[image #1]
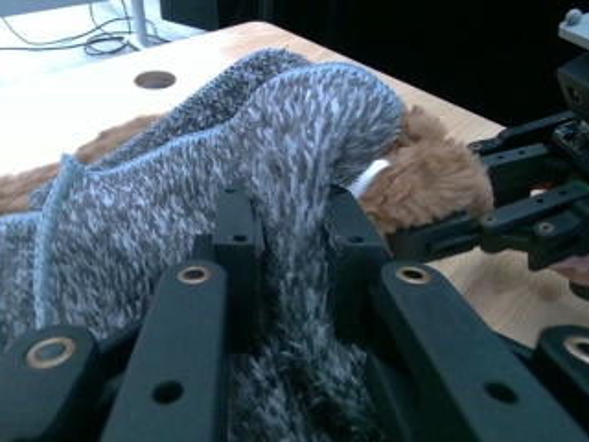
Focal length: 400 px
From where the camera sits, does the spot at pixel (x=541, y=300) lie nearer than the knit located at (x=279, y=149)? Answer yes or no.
no
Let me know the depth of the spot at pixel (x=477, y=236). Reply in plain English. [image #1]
From the lens, the spot at pixel (x=477, y=236) is about 8.3 inches away.
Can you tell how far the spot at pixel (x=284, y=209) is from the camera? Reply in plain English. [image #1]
Looking through the camera, the spot at pixel (x=284, y=209) is about 3.7 inches away.
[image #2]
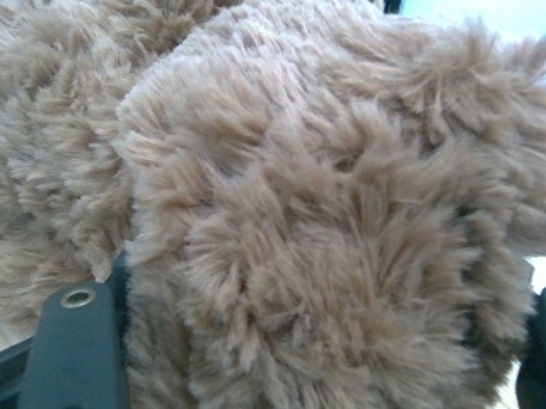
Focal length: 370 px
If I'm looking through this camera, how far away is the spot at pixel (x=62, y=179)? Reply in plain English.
From where the picture was taken, the spot at pixel (x=62, y=179) is about 4.1 inches away.
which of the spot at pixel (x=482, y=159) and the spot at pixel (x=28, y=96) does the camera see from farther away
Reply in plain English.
Between the spot at pixel (x=482, y=159) and the spot at pixel (x=28, y=96), the more distant from the lens is the spot at pixel (x=28, y=96).
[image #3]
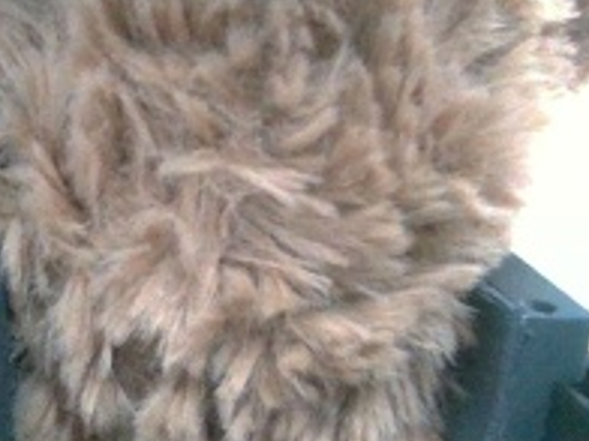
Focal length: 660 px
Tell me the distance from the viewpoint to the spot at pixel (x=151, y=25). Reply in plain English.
From where the picture was taken, the spot at pixel (x=151, y=25) is about 3.0 inches away.
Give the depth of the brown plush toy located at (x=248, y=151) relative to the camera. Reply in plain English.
The camera sees the brown plush toy located at (x=248, y=151) at a depth of 3.1 inches.
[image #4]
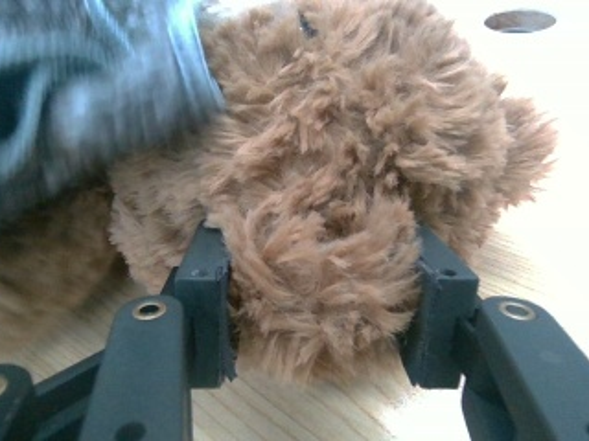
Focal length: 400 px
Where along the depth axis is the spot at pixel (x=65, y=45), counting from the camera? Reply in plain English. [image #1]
The range from the camera to the spot at pixel (x=65, y=45) is 72.6 inches.
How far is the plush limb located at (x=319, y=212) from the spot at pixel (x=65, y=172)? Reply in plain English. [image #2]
The real-world distance between the plush limb located at (x=319, y=212) and the spot at pixel (x=65, y=172) is approximately 3.0 inches.
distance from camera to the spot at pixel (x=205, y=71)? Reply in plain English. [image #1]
The spot at pixel (x=205, y=71) lies at roughly 19.4 inches from the camera.
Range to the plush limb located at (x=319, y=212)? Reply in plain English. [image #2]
The plush limb located at (x=319, y=212) has a depth from the camera of 2.6 inches.
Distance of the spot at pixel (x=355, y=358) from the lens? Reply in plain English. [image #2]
Seen from the camera, the spot at pixel (x=355, y=358) lies at a depth of 2.4 inches.
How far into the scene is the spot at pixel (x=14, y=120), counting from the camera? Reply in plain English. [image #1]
The spot at pixel (x=14, y=120) is at a depth of 14.7 inches.
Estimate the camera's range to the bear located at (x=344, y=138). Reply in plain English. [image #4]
The distance from the camera to the bear located at (x=344, y=138) is 3.3 inches.
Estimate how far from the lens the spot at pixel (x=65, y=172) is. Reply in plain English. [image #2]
From the lens, the spot at pixel (x=65, y=172) is about 4.0 inches away.
